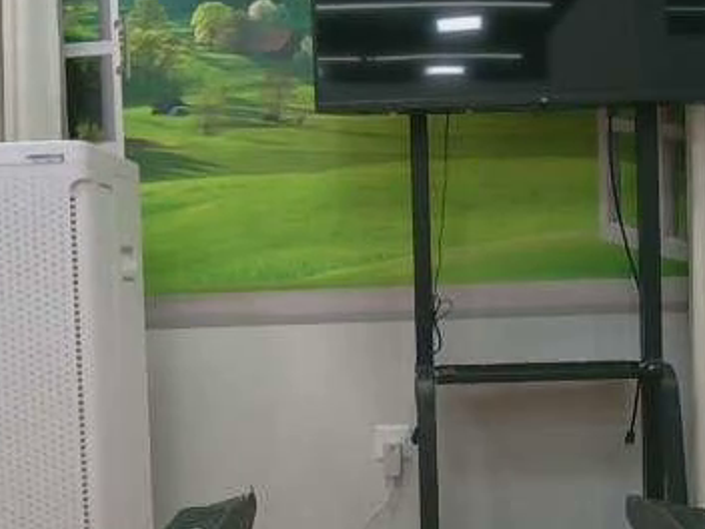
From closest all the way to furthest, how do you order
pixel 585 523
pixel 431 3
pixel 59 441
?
pixel 59 441, pixel 431 3, pixel 585 523

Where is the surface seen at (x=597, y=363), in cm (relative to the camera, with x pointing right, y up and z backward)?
(55.7, -22.5, -173.3)

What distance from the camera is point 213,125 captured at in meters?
1.992

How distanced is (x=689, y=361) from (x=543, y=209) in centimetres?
50.4

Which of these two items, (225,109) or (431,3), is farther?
(225,109)

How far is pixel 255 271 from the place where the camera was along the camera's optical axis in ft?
6.457

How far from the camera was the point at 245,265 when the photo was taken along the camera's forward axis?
1971mm

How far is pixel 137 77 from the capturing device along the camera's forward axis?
79.52 inches

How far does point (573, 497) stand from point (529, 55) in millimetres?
1041

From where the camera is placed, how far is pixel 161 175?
2.004m

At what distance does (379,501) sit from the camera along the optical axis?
1.912 m

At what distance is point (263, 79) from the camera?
1.980 m

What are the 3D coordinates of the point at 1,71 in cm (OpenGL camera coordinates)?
(-81.6, 44.7, -191.9)

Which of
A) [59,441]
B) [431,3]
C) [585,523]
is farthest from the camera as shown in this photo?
[585,523]

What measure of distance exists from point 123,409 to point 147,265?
0.498 m

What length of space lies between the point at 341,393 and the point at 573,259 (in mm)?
656

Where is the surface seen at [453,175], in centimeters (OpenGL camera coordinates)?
(24.7, 21.4, -191.1)

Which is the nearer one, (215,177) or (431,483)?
(431,483)

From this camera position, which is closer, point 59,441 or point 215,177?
point 59,441

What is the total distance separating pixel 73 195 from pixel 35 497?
0.569 metres

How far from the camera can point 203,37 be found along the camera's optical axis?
200.2cm

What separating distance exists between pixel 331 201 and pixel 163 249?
0.439m

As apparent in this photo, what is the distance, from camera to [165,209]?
200.1cm
